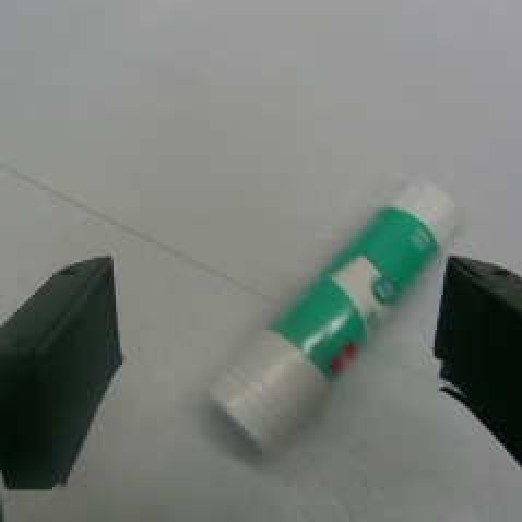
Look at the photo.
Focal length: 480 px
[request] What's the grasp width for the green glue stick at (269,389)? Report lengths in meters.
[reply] 0.022
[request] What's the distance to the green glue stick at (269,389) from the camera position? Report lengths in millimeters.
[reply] 129
